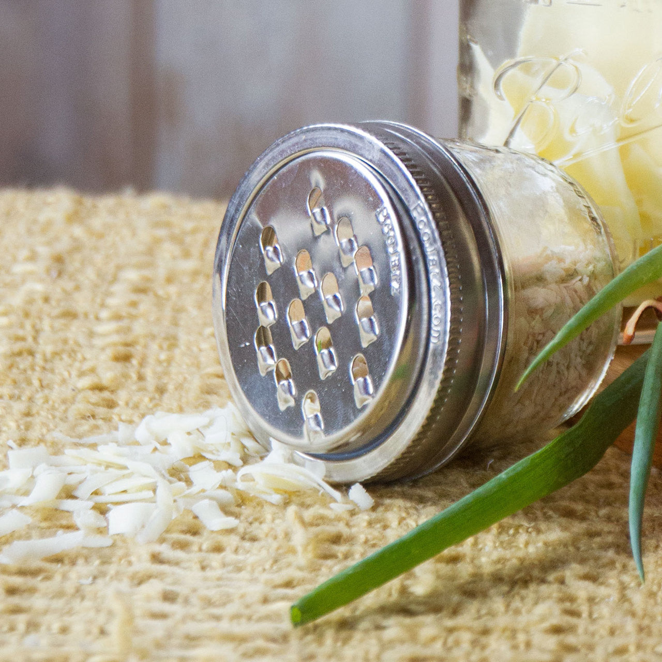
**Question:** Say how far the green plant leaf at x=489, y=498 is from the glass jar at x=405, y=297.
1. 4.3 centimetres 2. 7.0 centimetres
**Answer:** 1

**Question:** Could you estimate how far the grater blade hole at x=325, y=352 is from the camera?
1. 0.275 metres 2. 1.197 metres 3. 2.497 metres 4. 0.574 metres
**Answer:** 1

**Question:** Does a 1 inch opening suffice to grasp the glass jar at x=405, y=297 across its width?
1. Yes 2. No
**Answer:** 2

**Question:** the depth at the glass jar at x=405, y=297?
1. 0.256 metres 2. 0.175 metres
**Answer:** 1

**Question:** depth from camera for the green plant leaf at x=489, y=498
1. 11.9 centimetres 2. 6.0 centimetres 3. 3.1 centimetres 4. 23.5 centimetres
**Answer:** 4

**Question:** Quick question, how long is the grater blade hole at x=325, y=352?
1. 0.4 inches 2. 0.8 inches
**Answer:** 1

